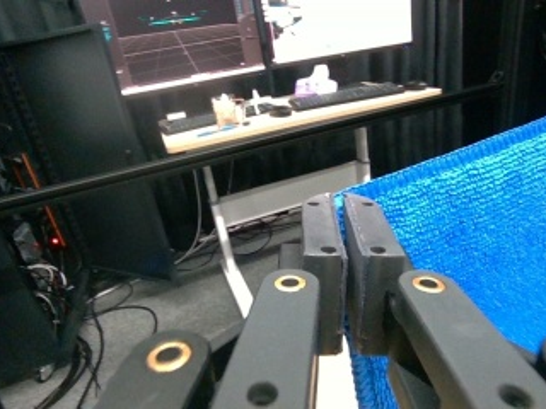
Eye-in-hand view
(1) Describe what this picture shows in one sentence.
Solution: A dark gripper with its fingers together is in front of a bright blue textured cloth, with a black bar, a desk holding keyboards and small items, two screens, and a cabinet with cables in the background.
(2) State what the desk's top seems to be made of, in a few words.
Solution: Light-coloured wood or wood laminate
(3) Camera-to-black bar at pixel (197, 162) range, in feet? Return JSON.
Solution: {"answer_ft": 3.2}
(4) Checking: how far is the desk at pixel (280, 120) from my camera right now, in feet? Return JSON.
Solution: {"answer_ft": 4.0}
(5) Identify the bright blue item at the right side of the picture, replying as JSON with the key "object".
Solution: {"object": "textured cloth"}
(6) Please compute the straight-line distance between the surface at (99, 154) and the black bar at pixel (197, 162). (Unit: feet) Return JSON.
Solution: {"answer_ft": 2.2}
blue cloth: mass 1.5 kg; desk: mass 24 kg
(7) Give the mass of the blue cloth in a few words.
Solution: 1.5 kg
(8) Pick the nearer of the surface at (157, 147) and the surface at (512, 87). Return JSON.
Solution: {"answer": "surface at (512, 87)"}
